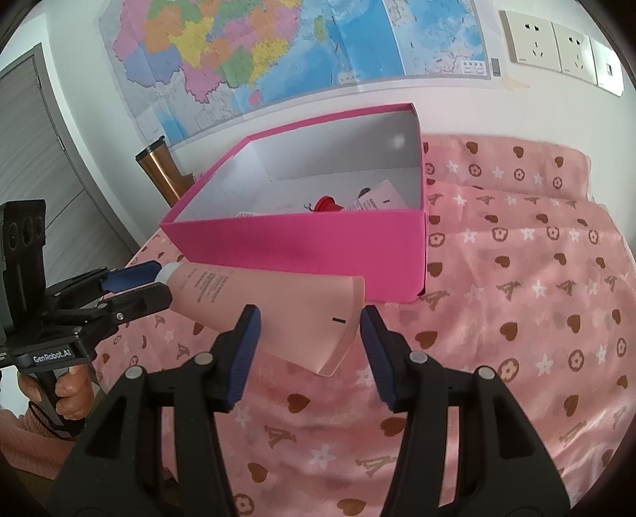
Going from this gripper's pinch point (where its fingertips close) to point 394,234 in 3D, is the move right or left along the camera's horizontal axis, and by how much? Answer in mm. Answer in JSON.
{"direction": "right", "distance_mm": 54}

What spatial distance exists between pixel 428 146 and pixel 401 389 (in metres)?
0.348

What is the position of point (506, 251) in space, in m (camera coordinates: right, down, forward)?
(0.207, 0.001, 0.194)

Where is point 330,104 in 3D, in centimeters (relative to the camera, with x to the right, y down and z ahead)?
(3.7, -24.2, 35.4)

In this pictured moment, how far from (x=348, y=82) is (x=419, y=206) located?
22.2cm

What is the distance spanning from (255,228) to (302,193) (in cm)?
21.3

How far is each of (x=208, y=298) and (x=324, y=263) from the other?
0.097m

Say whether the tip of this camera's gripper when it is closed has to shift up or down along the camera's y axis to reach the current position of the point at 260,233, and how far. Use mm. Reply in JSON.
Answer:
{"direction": "up", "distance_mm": 50}

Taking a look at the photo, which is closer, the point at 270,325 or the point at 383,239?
the point at 270,325

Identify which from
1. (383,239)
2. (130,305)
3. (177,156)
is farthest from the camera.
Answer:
(177,156)

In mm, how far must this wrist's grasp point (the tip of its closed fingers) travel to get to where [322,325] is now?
13

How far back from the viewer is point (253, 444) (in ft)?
0.488

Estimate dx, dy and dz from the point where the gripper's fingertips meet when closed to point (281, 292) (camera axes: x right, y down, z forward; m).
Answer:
(-0.016, -0.013, 0.006)

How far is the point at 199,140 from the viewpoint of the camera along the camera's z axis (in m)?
0.532

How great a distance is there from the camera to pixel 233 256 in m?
0.247

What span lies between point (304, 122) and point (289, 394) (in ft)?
1.192

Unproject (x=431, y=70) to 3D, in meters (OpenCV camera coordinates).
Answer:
(0.173, -0.254, 0.243)

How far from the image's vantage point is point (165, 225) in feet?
0.842

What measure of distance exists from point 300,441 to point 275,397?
1.80 inches

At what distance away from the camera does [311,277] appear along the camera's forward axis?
0.463 feet

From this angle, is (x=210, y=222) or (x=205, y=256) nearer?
(x=210, y=222)

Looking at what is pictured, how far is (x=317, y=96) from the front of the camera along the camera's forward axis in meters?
0.351

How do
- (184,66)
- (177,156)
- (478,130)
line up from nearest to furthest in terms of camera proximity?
(478,130), (184,66), (177,156)

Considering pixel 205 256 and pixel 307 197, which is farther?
pixel 307 197

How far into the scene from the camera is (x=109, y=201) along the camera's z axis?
106.3 cm

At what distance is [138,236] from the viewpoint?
49.92 inches

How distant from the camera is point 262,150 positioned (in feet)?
1.367
